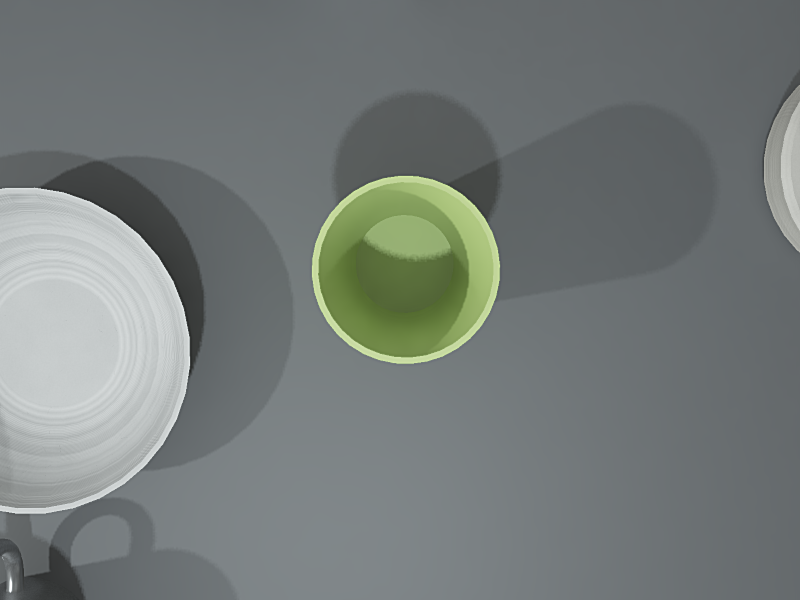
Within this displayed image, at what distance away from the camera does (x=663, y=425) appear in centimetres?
60.7

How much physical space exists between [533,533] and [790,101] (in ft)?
0.961

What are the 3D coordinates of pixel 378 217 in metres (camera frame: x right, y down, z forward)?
(-0.012, -0.047, 0.577)

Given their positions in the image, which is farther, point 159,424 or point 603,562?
point 603,562

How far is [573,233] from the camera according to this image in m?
0.600

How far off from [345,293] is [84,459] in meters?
0.184

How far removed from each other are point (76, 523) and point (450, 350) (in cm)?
27.2

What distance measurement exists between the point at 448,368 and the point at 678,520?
0.546 ft

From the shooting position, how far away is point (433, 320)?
21.98 inches

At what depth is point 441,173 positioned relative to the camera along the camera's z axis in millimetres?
597

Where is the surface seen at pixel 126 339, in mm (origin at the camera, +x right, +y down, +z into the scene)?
(-161, 23, 598)

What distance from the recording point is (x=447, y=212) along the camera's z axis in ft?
1.753

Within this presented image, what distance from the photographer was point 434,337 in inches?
20.54

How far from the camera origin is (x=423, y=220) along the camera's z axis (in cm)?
59.5

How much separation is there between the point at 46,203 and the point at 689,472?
403 mm

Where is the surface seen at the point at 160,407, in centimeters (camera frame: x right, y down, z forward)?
(-13.6, 6.1, 57.5)

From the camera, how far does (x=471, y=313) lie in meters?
0.510

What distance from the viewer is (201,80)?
1.948ft

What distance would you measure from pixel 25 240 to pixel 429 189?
0.808 ft

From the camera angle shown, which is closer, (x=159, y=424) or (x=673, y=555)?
(x=159, y=424)

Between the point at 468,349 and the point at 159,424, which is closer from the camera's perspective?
the point at 159,424
